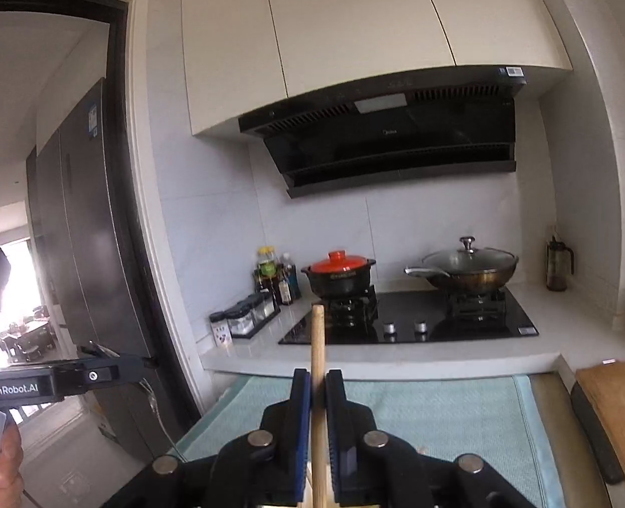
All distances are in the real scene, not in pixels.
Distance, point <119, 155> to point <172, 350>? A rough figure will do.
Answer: I get 25 inches.
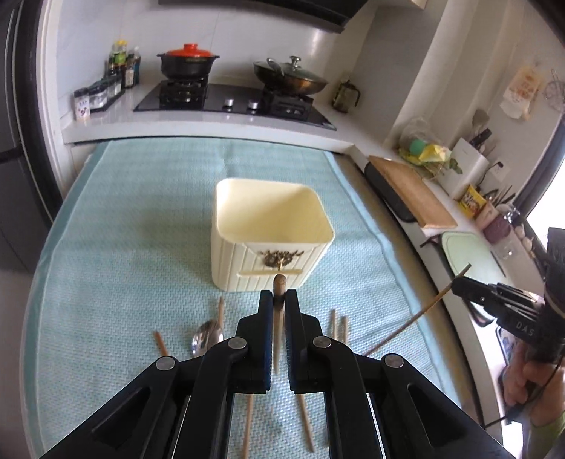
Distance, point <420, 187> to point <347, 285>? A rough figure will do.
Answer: I get 20 inches.
